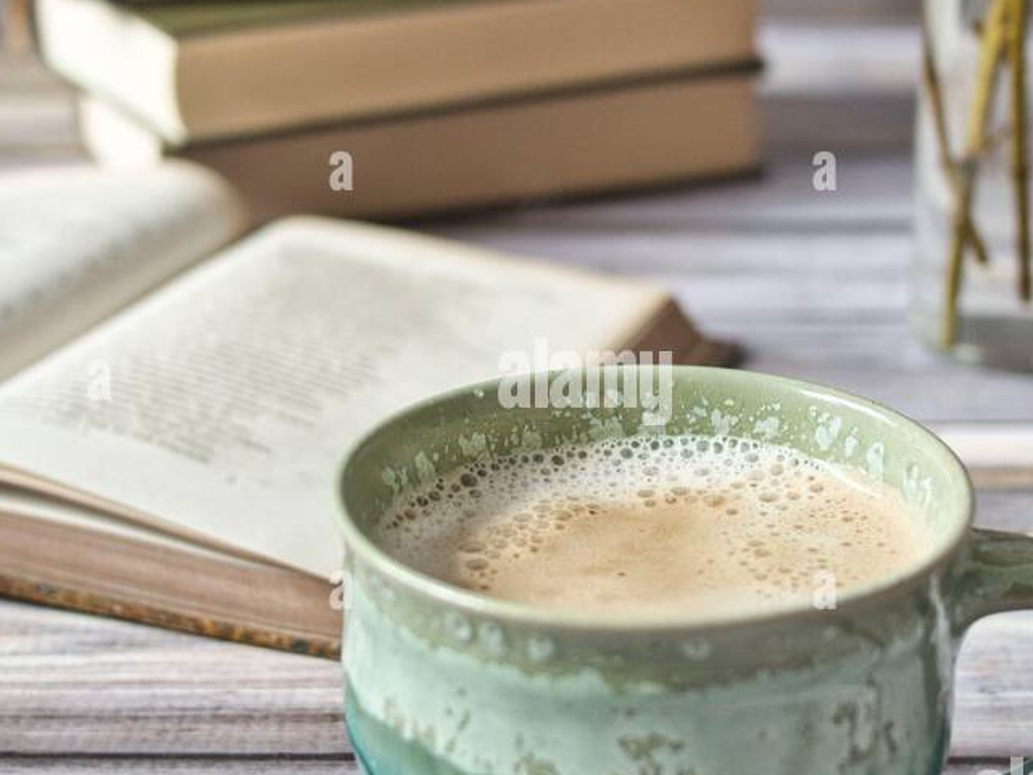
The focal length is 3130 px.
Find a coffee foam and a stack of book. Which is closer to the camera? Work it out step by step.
Coffee foam: at (658, 527), depth ≈ 50.3 cm
Stack of book: at (397, 15), depth ≈ 81.3 cm
Compare the depths: 50.3 < 81.3
Closer to the camera: coffee foam
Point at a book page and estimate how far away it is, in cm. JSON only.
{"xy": [273, 381], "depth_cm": 64.1}
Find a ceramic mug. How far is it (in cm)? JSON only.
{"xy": [688, 709], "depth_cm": 45.0}
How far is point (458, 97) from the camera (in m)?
0.827
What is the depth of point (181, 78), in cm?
78.5
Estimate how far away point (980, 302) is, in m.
0.711
